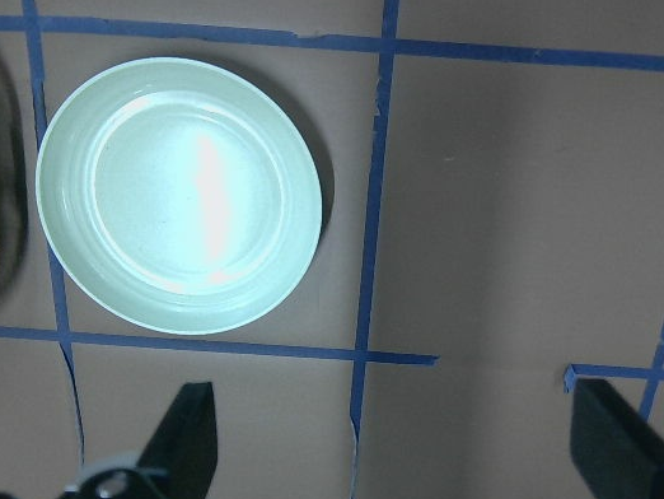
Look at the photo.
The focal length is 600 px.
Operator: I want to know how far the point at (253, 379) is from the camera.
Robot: Somewhere near 48.7 cm.
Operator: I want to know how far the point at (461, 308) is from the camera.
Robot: Somewhere near 45.7 cm.
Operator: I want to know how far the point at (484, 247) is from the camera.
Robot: Somewhere near 43.9 cm.
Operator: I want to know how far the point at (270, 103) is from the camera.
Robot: Somewhere near 38.5 cm.
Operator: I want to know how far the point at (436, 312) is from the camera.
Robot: Somewhere near 45.9 cm.
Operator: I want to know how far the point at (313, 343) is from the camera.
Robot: Somewhere near 47.3 cm.
